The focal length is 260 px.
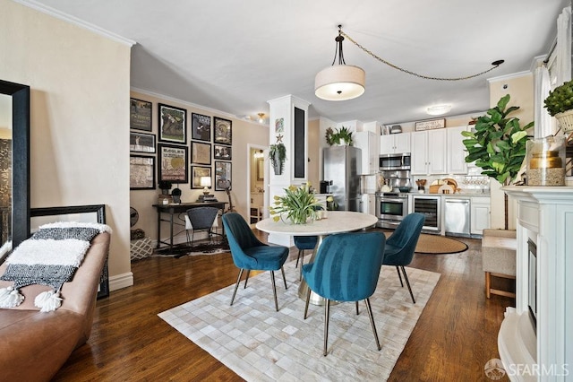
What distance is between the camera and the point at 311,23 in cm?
252

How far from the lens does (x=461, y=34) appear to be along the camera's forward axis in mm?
2705

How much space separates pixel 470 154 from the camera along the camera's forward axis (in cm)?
312

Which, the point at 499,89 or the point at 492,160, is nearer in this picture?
the point at 492,160

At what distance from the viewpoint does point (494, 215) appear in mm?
3951

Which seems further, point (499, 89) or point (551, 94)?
point (499, 89)

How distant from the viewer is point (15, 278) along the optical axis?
1.69m

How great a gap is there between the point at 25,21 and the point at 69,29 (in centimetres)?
31

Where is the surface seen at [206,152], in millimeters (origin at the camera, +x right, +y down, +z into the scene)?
(-1658, -787, 5312)

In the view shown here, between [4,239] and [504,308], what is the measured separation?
4348 millimetres

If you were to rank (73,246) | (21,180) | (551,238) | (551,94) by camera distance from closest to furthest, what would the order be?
(551,238)
(551,94)
(73,246)
(21,180)

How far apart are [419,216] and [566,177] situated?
3.72 ft

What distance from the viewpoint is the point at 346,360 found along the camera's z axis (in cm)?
165

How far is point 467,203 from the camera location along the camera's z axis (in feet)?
17.3

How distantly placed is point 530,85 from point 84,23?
550 cm

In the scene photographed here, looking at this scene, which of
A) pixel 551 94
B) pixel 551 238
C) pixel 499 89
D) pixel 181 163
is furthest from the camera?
pixel 181 163

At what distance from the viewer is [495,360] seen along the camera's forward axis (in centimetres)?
163

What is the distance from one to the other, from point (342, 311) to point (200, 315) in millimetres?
1238

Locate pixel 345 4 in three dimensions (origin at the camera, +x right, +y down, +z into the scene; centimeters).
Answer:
(52, -164, 226)

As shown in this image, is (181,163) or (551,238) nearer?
(551,238)

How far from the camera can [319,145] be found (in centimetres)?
596

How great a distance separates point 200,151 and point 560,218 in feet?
16.7

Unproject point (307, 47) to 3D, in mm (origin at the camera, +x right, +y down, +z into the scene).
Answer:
(242, -1652, 2951)
